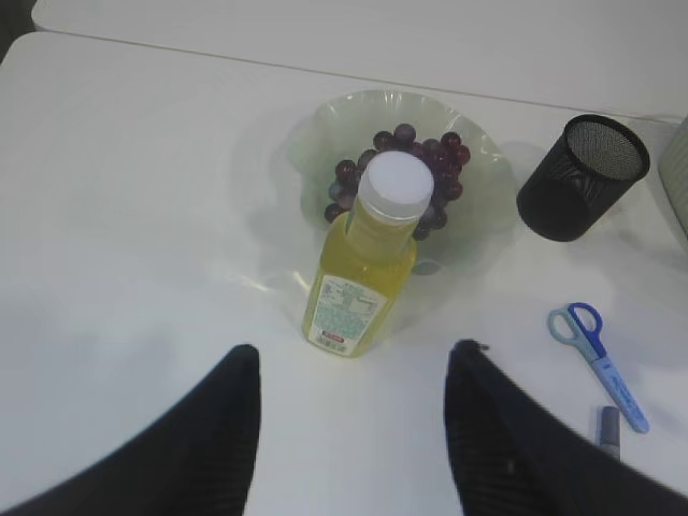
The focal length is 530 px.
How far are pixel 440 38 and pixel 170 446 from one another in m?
0.719

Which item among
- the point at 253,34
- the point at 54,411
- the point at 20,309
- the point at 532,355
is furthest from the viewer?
the point at 253,34

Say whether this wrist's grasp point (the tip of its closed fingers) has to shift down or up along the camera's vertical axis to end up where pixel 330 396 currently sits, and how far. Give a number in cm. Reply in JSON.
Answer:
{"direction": "down", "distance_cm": 9.3}

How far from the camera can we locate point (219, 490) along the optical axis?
0.284 ft

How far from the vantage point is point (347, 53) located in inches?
26.08

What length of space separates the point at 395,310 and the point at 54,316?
28.1 centimetres

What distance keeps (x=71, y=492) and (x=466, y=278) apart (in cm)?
47.0

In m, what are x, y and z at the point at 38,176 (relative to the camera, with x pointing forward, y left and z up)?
(0.488, 0.281, 0.058)

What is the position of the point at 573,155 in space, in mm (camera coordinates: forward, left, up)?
(481, -207, 77)

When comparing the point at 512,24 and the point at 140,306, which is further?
the point at 512,24

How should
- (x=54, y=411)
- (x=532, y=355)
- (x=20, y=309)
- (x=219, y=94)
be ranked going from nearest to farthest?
1. (x=54, y=411)
2. (x=20, y=309)
3. (x=532, y=355)
4. (x=219, y=94)

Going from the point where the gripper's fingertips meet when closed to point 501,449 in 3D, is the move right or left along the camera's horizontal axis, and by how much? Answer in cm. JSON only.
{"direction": "right", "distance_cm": 2.3}

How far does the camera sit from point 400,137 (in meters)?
0.456

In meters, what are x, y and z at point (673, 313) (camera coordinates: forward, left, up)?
(0.530, -0.327, -0.073)

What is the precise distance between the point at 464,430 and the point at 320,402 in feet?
1.093

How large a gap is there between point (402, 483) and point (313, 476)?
0.222ft

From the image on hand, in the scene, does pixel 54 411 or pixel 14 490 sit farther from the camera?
pixel 54 411

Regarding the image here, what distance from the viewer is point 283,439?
0.402 m

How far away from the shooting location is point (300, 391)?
423 mm

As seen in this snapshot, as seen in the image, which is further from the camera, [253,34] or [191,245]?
[253,34]

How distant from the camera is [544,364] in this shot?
47.4cm

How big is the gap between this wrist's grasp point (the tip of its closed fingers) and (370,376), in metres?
0.330

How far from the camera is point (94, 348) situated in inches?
16.29

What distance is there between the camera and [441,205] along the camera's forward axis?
474mm

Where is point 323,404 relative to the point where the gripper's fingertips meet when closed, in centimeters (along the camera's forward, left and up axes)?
(30.0, 2.0, -9.9)

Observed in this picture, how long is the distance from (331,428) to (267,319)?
104mm

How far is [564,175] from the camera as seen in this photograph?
1.630 ft
